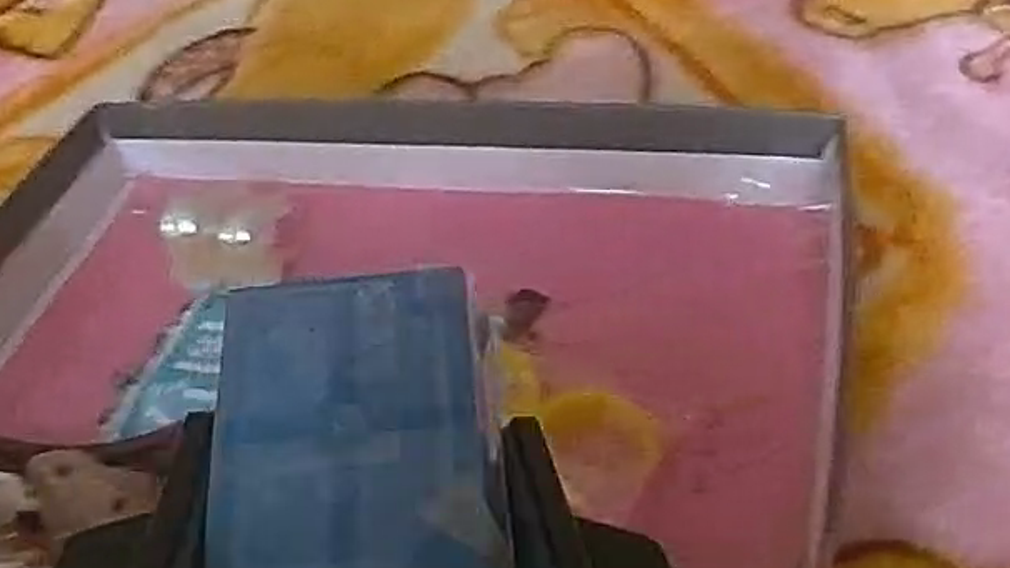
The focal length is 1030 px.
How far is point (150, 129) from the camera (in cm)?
43.2
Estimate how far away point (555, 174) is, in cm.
36.4
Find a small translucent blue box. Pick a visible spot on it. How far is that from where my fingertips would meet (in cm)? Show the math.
Where the fingertips would meet: at (371, 478), depth ~ 12.9 cm
Small translucent blue box: at (355, 540), depth ~ 9.5 cm
Forward = object depth - fingertip depth = 9.5 - 12.9 = -3.4 cm
Right of the fingertips ~ -0.2 cm
Down from the fingertips ~ -0.3 cm
Distance = sqrt(forward**2 + right**2 + down**2) = sqrt((-3.4)**2 + (-0.2)**2 + (-0.3)**2) = 3.4 cm
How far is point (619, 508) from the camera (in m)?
0.250
